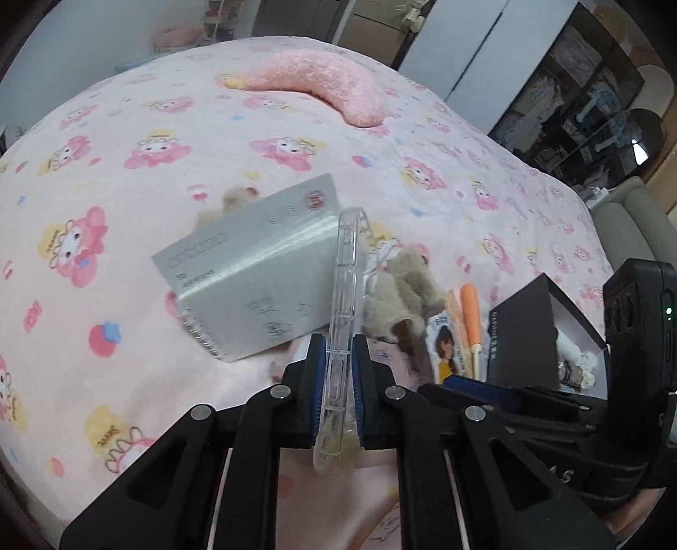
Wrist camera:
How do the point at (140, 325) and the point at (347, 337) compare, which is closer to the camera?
The point at (347, 337) is closer.
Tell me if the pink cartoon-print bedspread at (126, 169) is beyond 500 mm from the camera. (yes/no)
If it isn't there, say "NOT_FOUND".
no
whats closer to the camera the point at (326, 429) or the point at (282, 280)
The point at (326, 429) is in front.
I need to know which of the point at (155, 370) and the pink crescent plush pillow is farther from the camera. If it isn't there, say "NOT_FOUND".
Looks like the pink crescent plush pillow.
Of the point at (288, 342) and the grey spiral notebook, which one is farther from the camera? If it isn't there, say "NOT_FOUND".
The point at (288, 342) is further.
